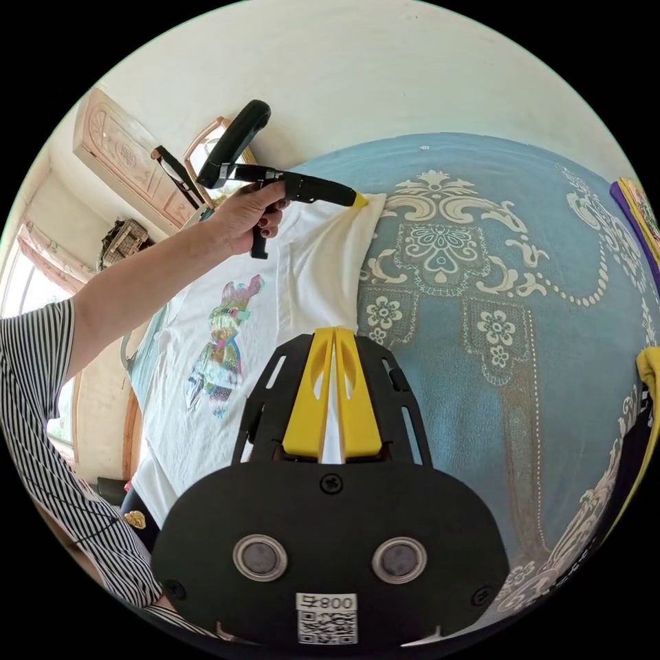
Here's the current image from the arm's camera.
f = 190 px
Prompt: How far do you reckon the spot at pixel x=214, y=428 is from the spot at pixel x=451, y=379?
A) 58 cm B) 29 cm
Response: B

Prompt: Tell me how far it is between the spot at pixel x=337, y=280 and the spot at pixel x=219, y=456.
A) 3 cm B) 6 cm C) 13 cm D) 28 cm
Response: D

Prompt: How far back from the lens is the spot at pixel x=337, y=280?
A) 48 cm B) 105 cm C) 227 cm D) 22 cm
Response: D

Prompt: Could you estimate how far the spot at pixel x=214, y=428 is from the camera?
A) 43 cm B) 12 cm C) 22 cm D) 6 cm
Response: C

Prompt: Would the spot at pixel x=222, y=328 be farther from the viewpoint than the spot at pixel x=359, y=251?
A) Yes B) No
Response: A

